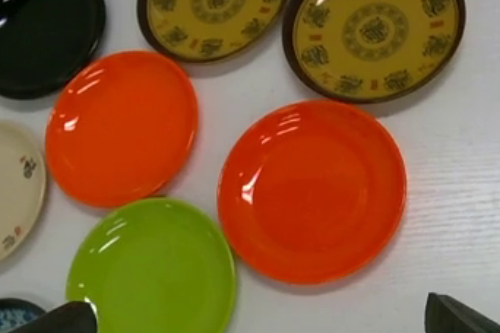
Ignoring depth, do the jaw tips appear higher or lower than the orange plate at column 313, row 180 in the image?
In the image, the jaw tips appear lower than the orange plate at column 313, row 180.
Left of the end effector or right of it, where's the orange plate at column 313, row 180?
Pretty sure it's right.
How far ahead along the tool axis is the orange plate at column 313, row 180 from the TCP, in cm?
25.0cm forward.
